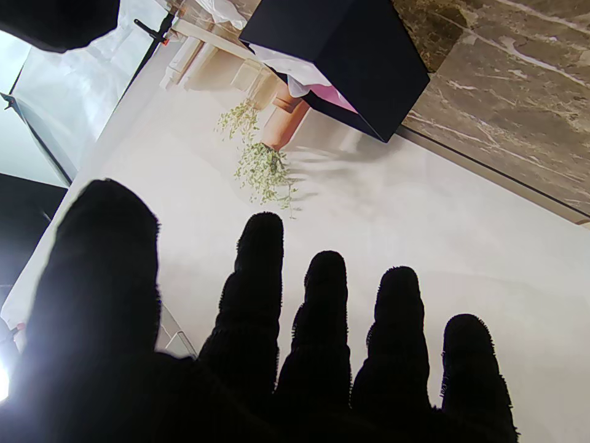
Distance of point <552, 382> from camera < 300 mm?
No.
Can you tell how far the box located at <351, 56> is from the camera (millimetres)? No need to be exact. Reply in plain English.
Its depth is about 262 mm.
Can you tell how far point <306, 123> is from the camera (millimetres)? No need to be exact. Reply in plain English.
I'd say 728 mm.
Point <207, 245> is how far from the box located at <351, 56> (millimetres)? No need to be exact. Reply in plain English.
They're about 641 mm apart.
